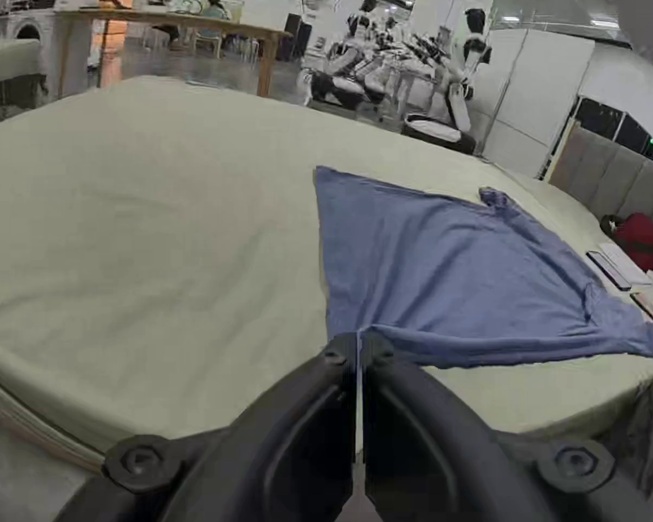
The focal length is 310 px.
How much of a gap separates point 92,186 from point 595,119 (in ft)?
16.865

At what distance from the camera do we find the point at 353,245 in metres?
0.408

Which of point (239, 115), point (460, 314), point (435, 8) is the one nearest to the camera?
point (460, 314)

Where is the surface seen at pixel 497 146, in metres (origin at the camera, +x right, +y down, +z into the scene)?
(2.002, -1.291, 3.028)

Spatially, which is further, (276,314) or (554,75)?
(554,75)

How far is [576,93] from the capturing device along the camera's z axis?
1904 mm

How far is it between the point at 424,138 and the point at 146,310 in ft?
8.844

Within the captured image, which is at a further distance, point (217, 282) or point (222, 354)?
point (217, 282)

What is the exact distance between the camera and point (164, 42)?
460.3cm

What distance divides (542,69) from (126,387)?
3.761 meters

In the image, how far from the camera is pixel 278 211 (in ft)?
1.446

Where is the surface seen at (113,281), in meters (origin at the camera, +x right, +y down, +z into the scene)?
(-0.210, 0.029, 0.261)

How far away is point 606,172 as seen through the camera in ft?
2.925

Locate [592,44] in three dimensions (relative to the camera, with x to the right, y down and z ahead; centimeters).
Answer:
(248.5, -191.2, 158.4)

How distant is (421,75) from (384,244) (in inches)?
157.76

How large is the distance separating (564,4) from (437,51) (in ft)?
25.923

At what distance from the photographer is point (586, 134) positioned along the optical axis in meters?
1.000

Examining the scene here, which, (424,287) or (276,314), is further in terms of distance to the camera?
(424,287)

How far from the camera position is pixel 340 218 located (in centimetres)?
46.0

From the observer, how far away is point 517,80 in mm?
2591

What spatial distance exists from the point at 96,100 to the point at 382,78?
4.807 metres

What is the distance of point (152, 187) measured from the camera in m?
0.403

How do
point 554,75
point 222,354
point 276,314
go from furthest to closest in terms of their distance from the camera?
1. point 554,75
2. point 276,314
3. point 222,354
